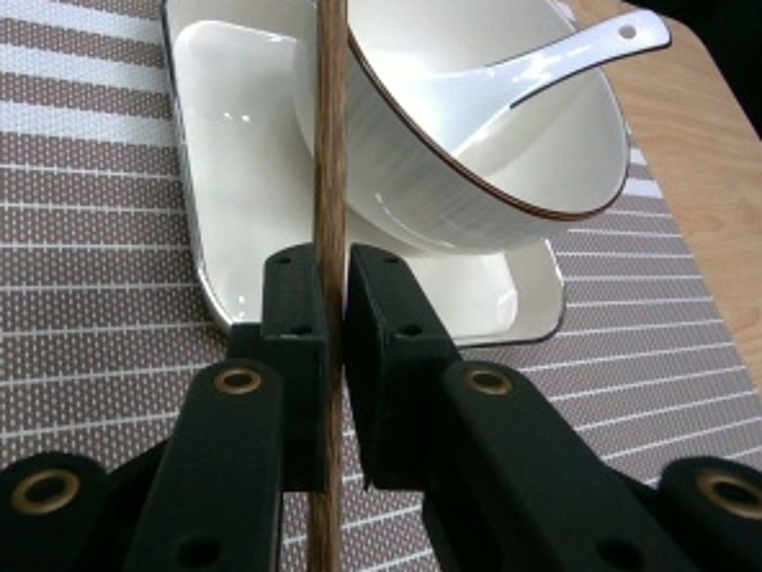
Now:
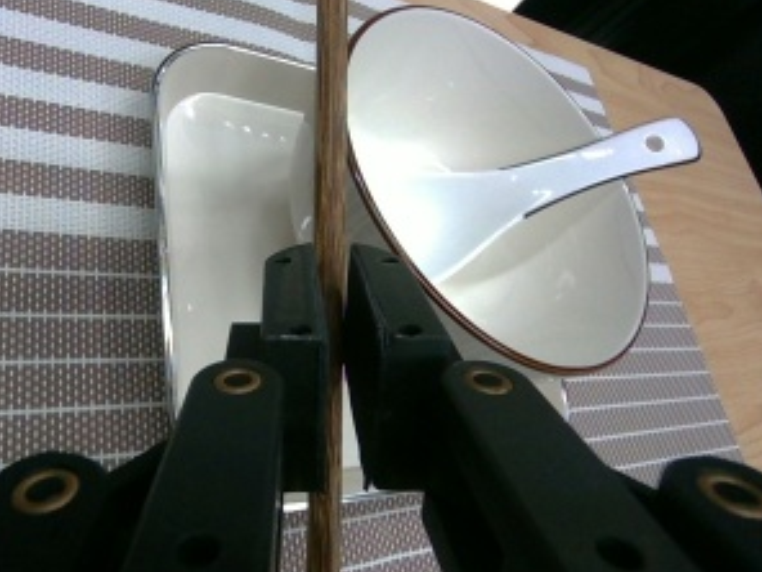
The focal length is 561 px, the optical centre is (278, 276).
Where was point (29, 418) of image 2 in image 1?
[72, 293]
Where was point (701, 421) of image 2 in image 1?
[696, 320]
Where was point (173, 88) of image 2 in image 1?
[177, 17]
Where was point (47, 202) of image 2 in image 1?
[73, 112]
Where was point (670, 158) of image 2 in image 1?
[642, 45]
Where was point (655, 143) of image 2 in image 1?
[627, 31]
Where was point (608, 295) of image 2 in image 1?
[593, 169]
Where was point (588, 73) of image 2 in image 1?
[569, 9]
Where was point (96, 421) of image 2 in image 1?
[132, 297]
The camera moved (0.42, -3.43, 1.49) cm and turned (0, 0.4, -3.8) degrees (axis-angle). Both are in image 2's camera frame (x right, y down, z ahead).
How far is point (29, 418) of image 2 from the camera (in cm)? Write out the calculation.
Match in image 1: (72, 293)
Lens distortion: small
Corrected for the turn = (72, 293) rotated by (0, -0.4, 3.8) degrees = (67, 279)
Shift in y = 279 - 418 = -139 px
Pixels from centre = 279 - 276 = 3 px
Depth = (focal length × move down - pixels from centre × move ahead) / shift = (561 × (-3.43) - 3 × 1.49) / (-139) = (-1924.23 - 4.47) / (-139) = -1928.7 / (-139) = 13.9 cm
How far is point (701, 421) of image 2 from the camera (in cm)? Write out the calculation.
Match in image 1: (696, 320)
Lens distortion: small
Corrected for the turn = (696, 320) rotated by (0, -0.4, 3.8) degrees = (686, 347)
Shift in y = 347 - 421 = -74 px
Pixels from centre = 347 - 276 = 71 px
Depth = (focal length × move down - pixels from centre × move ahead) / shift = (561 × (-3.43) - 71 × 1.49) / (-74) = (-1924.23 - 105.79) / (-74) = -2030.02 / (-74) = 27.4 cm
